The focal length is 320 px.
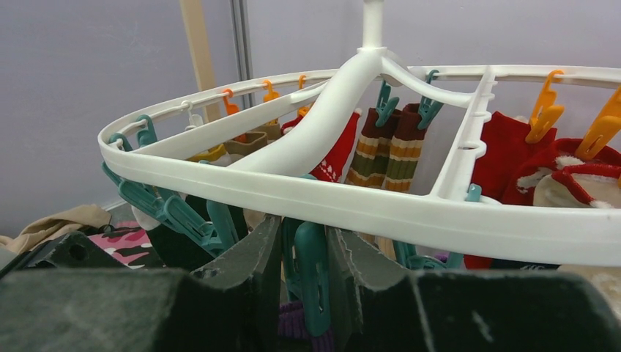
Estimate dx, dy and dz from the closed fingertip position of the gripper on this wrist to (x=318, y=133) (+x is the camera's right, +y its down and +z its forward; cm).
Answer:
(0.7, -4.1, 2.9)

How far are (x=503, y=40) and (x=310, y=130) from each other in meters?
0.359

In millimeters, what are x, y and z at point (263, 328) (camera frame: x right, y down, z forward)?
(-10, 33, 69)

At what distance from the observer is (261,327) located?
66 millimetres

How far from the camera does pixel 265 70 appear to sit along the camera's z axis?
0.818 metres

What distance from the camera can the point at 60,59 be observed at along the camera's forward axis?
2.008ft

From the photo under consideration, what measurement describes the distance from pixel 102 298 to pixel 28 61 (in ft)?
2.552

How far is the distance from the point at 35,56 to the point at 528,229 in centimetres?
79.7

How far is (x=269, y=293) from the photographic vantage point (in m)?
0.078

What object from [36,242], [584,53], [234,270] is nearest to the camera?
[234,270]

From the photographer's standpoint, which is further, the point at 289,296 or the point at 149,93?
the point at 149,93

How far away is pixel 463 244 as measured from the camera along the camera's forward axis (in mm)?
95

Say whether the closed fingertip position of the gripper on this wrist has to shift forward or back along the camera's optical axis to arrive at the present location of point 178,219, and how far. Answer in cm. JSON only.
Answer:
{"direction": "forward", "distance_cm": 3.8}

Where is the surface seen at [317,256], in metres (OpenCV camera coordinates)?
(0.004, 0.033, 0.132)

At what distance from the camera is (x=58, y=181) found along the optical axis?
0.718 metres

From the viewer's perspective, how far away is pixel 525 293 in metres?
0.033

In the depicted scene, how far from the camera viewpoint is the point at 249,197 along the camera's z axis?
0.439 feet

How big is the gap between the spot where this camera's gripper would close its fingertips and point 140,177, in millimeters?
89

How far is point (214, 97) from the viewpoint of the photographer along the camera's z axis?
310 mm

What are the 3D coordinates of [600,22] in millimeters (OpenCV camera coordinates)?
(302, -160, 326)

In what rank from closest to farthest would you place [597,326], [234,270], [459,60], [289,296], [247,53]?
[597,326] → [234,270] → [289,296] → [459,60] → [247,53]

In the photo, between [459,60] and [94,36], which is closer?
[459,60]

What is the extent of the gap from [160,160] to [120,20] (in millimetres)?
657

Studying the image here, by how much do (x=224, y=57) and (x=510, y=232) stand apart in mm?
854

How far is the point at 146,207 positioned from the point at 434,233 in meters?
0.165

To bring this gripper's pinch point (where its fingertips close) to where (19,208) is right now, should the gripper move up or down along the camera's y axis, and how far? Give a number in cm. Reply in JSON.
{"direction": "down", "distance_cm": 5.3}
